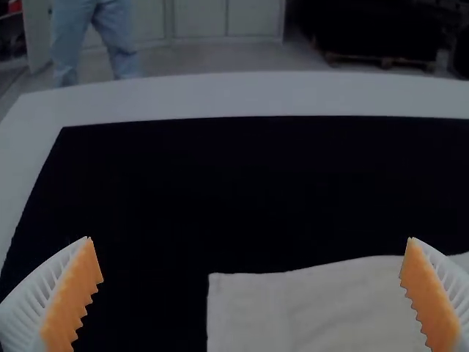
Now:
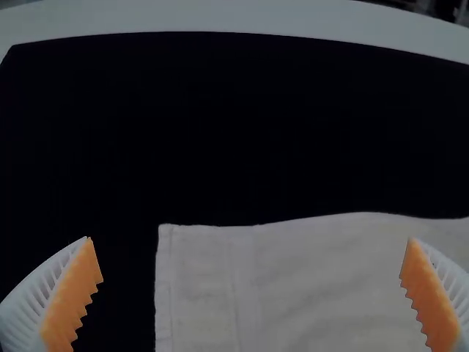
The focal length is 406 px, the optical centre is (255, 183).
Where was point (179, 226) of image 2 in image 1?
[225, 274]
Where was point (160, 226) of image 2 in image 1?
[209, 275]
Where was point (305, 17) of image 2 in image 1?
[323, 93]
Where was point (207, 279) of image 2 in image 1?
[249, 312]
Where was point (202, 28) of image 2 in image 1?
[234, 112]
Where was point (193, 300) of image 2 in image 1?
[237, 328]
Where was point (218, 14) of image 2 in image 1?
[247, 97]
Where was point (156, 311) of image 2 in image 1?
[208, 338]
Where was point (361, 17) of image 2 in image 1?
[374, 87]
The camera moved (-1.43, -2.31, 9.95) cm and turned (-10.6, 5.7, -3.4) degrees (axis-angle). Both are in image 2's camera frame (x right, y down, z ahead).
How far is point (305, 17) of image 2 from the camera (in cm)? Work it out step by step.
In image 1: (323, 93)
Lens distortion: too large to triangulate
Depth by eye ≈ 74.0 cm
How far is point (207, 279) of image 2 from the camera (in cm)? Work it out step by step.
In image 1: (249, 312)
Lens distortion: too large to triangulate
Depth by eye ≈ 33.8 cm
